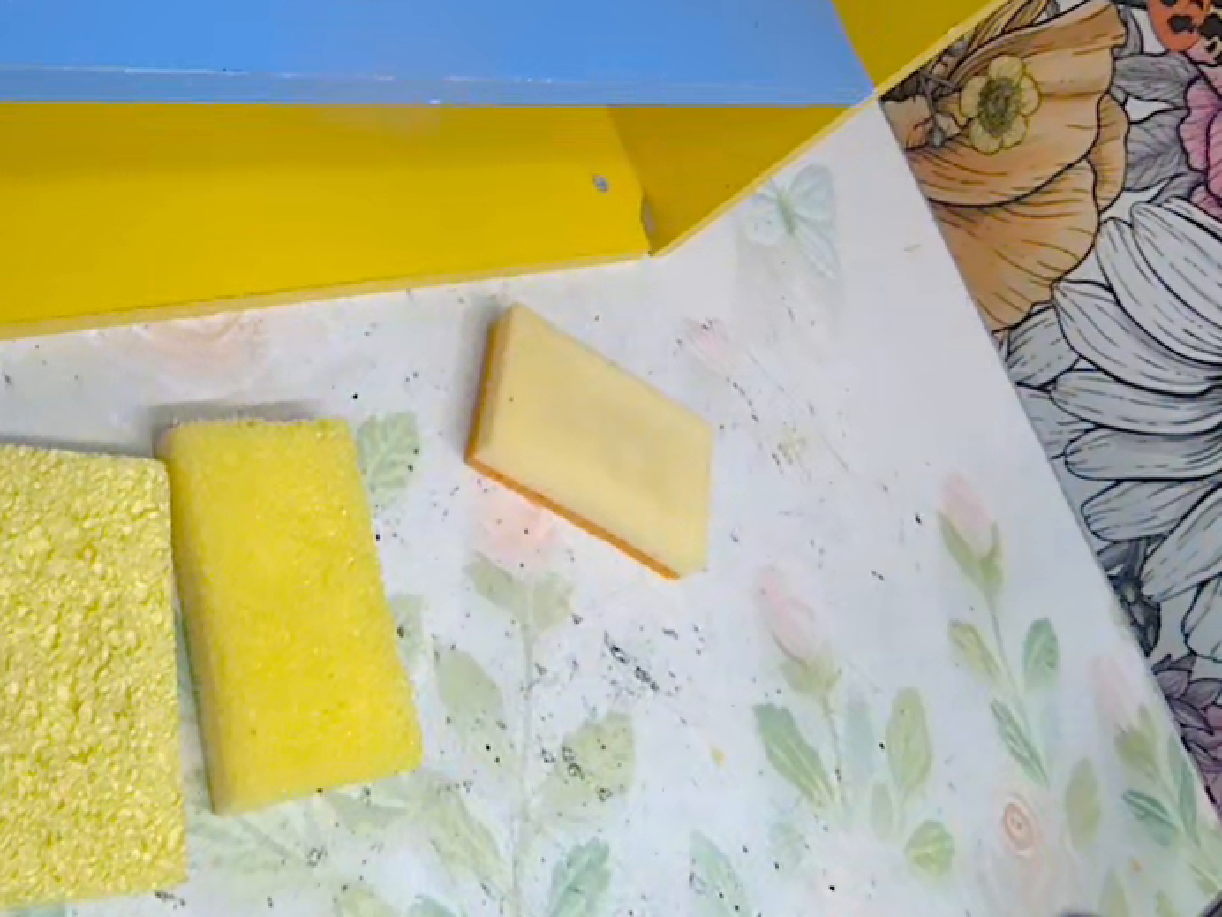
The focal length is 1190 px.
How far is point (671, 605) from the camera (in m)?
0.52
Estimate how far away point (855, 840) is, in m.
0.52
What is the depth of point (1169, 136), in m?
0.78
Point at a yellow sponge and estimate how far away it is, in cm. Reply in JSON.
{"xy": [278, 553], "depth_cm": 39.5}
